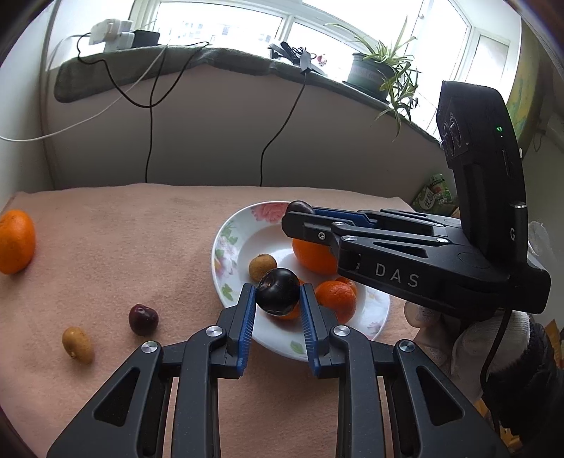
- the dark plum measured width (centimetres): 2.5
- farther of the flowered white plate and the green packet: green packet
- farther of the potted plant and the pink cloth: potted plant
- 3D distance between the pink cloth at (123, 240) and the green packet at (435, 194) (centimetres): 92.3
